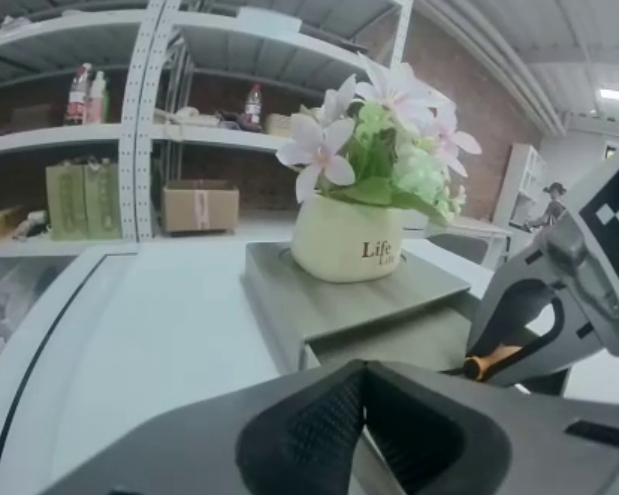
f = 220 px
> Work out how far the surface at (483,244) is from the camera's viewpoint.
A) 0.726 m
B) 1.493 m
A
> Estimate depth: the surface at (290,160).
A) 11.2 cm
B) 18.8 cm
B
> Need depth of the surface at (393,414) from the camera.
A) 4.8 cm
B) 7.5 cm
B
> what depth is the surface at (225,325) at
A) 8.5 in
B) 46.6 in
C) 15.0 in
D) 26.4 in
A
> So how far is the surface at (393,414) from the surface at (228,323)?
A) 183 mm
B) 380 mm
A
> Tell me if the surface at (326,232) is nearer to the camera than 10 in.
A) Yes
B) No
A
